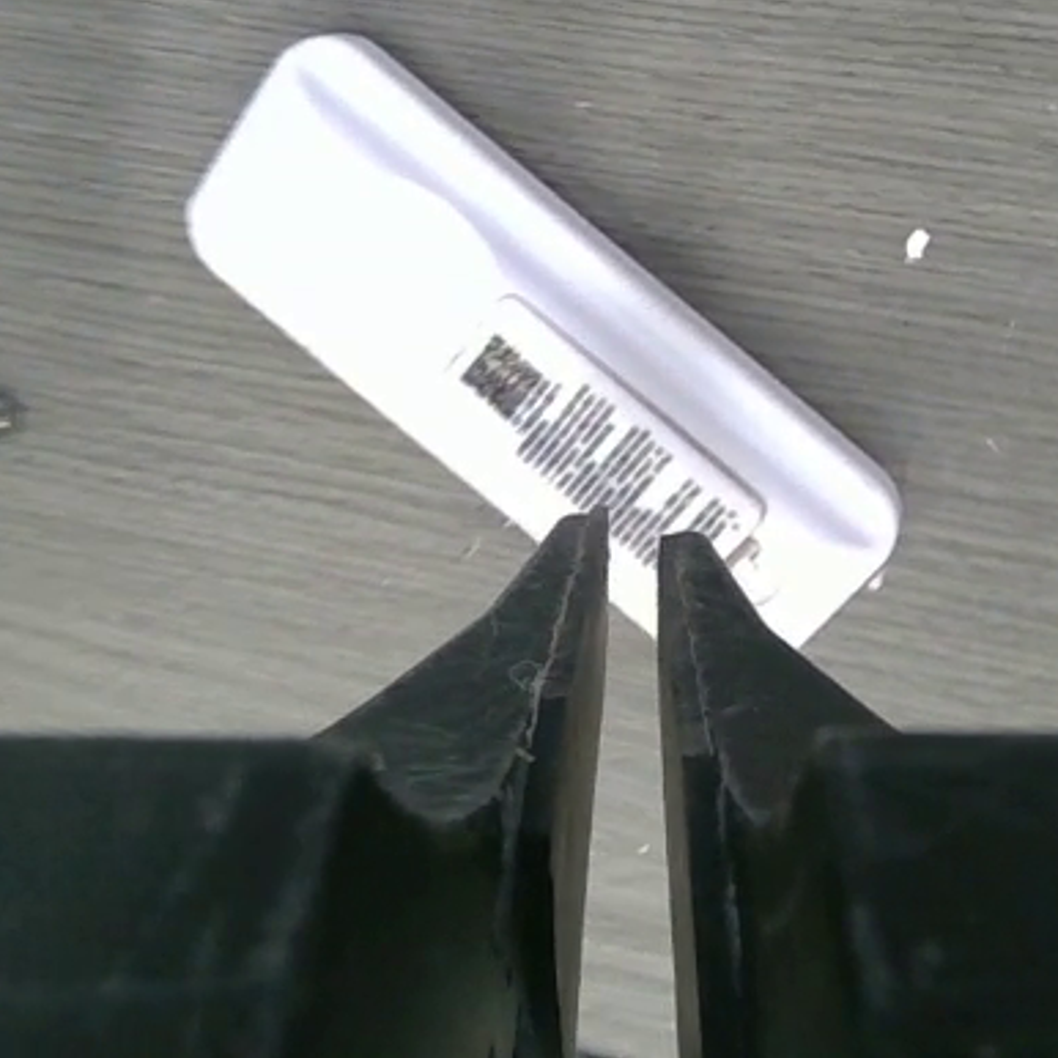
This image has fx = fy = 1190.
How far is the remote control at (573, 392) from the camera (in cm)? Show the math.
Actual size: about 13.1 cm
Edge pixels: (242, 115), (837, 613)
Apparent size = sqrt((837 - 242)^2 + (613 - 115)^2) = 776 px
Depth = focal length * actual size / apparent size = 1190 * 13.1 / 776 = 20.1 cm
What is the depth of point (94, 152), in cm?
22.3
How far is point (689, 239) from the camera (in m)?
0.21
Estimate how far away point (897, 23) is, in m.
0.19
